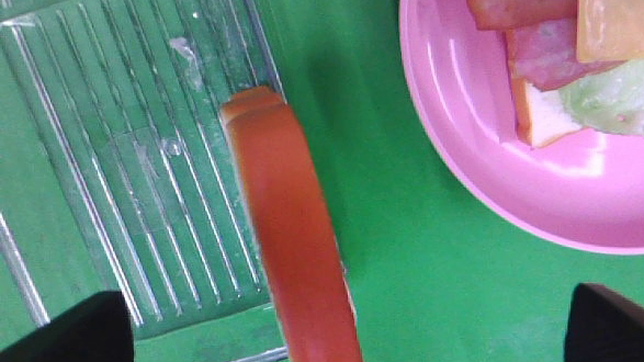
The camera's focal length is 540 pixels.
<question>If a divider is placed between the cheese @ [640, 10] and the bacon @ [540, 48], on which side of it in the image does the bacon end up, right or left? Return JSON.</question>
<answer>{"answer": "left"}</answer>
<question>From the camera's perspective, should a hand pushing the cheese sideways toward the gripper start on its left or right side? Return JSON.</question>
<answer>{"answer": "right"}</answer>
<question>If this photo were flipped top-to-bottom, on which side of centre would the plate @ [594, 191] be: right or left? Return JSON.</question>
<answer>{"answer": "right"}</answer>
